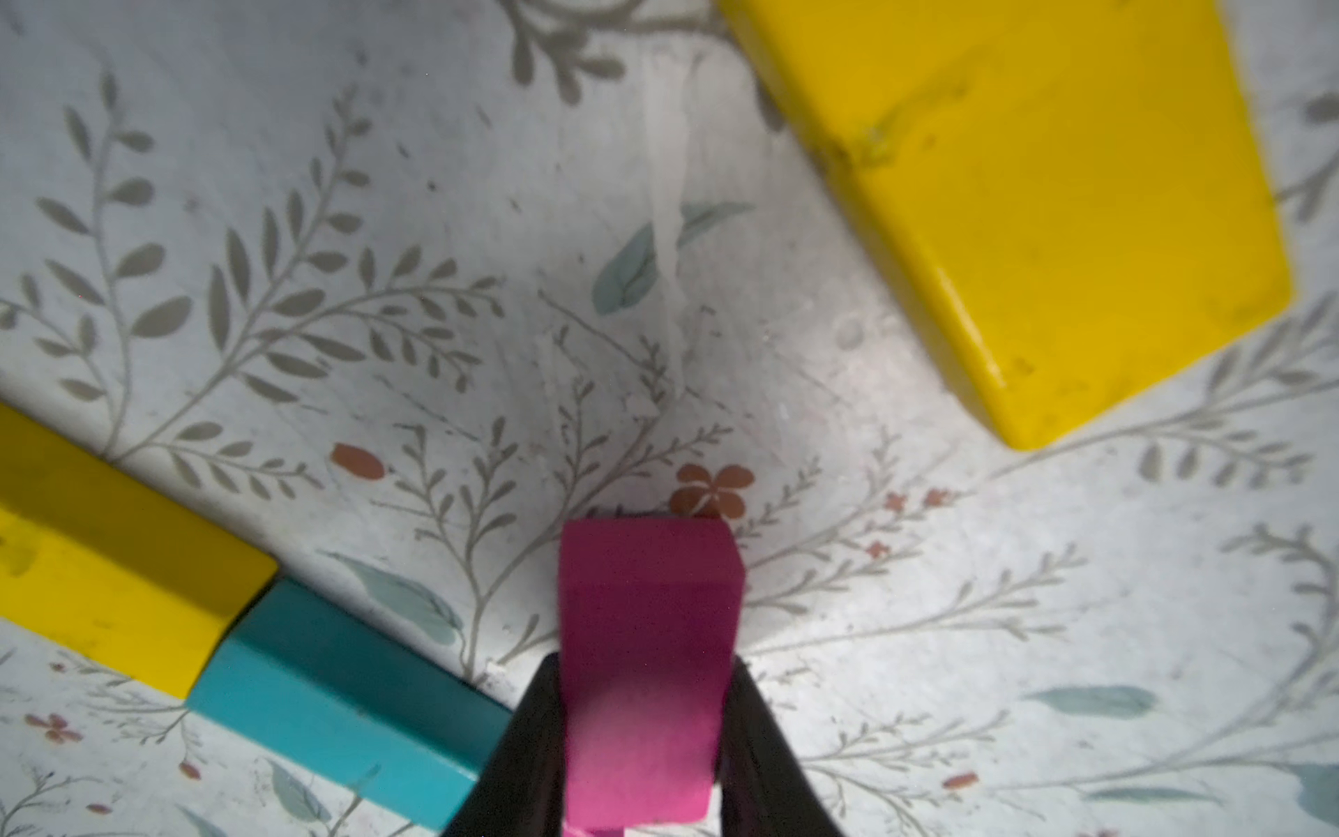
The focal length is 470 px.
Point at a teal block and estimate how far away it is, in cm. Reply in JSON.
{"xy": [323, 690], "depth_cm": 9.0}
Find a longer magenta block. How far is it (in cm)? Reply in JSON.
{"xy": [648, 573], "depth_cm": 7.2}
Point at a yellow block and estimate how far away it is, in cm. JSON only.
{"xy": [127, 579], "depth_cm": 8.0}
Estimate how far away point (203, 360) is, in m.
0.077
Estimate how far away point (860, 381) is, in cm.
7.2
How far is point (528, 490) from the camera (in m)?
0.084
